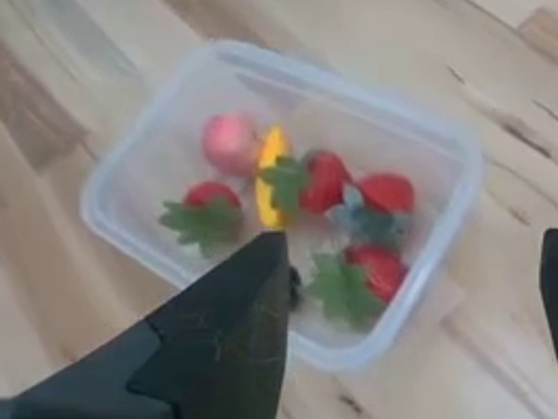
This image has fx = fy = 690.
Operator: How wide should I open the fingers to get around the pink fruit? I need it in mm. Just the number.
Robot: 30
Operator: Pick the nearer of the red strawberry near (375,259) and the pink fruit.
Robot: red strawberry
